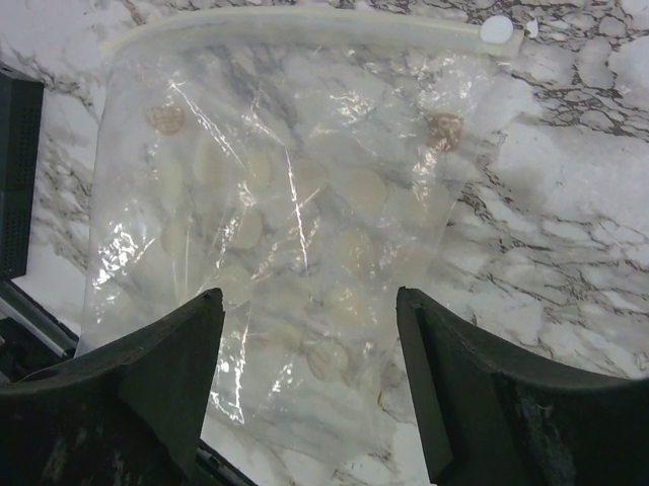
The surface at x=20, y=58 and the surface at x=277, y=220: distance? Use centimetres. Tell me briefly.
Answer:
Straight-line distance, the surface at x=20, y=58 to the surface at x=277, y=220: 28.2cm.
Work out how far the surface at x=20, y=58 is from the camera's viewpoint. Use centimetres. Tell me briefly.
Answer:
Seen from the camera, the surface at x=20, y=58 lies at a depth of 34.6cm.
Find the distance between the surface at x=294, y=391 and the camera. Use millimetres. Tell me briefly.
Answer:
In this image, the depth of the surface at x=294, y=391 is roughly 314mm.
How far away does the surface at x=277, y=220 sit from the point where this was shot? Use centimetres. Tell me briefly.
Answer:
The depth of the surface at x=277, y=220 is 28.6cm.
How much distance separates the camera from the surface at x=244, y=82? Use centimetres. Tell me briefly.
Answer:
The distance from the camera to the surface at x=244, y=82 is 27.2cm.
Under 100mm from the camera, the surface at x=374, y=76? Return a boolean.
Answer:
false
